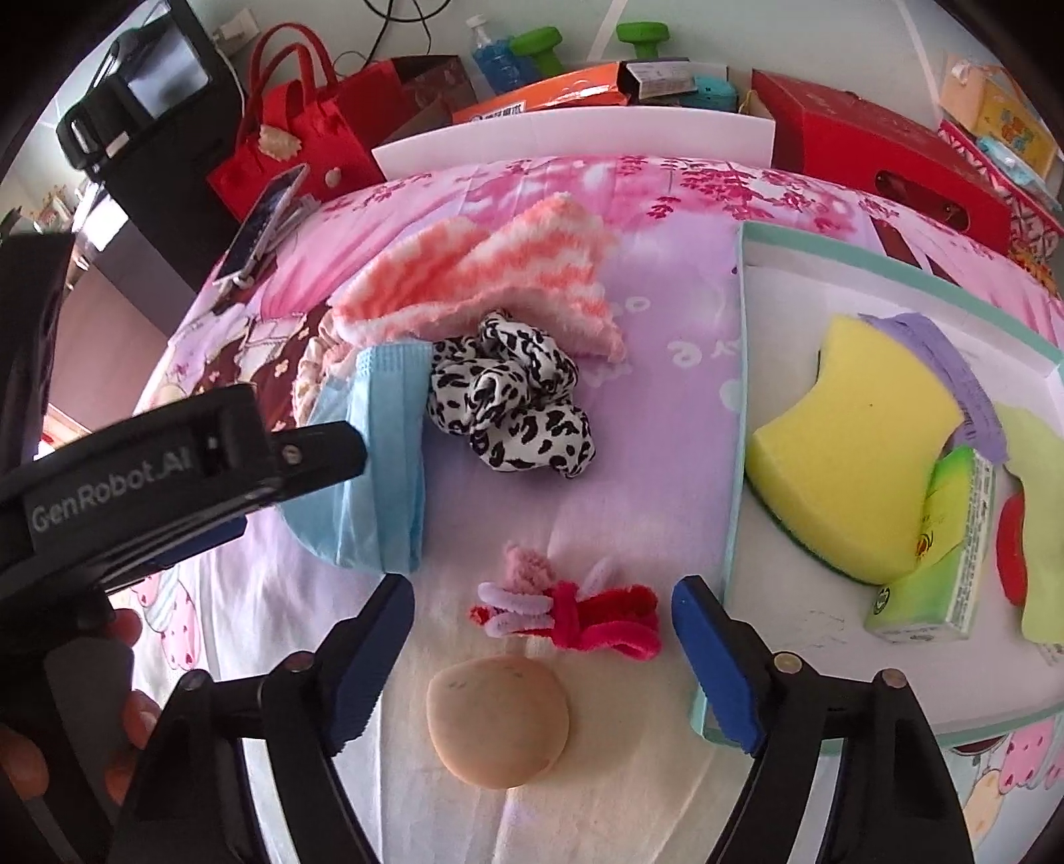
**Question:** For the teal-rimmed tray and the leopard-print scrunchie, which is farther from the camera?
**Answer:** The teal-rimmed tray.

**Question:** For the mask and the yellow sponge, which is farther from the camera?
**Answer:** The mask.

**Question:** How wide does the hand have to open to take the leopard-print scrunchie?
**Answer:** 55 mm.

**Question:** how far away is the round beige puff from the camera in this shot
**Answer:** 114 mm.

